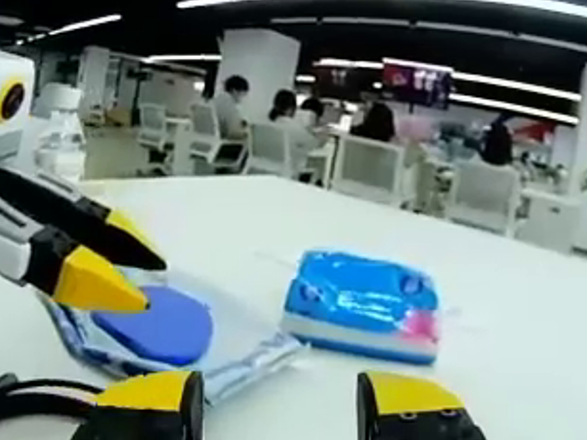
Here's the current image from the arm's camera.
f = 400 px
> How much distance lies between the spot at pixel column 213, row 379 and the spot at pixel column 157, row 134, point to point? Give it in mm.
4449 mm
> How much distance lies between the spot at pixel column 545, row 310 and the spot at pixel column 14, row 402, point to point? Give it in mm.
582 mm
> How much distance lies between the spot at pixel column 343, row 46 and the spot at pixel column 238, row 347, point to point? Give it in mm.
5302 mm
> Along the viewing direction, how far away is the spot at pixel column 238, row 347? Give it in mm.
280 mm
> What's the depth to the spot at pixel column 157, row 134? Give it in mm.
4295 mm
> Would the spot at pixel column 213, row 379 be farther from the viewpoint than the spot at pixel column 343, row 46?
Nope
